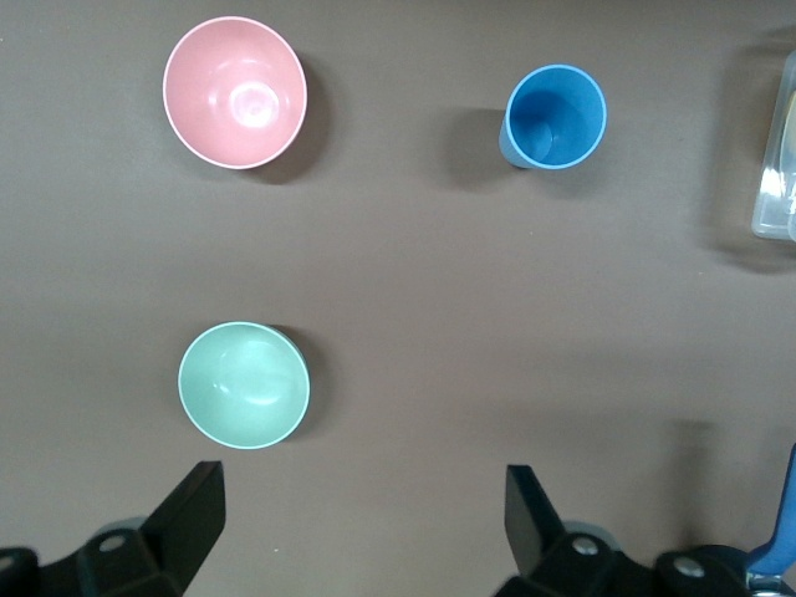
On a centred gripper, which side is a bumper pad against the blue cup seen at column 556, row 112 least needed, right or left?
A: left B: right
A: left
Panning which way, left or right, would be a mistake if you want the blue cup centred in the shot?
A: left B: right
A: left
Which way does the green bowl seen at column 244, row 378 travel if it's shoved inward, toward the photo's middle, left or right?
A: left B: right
B: right
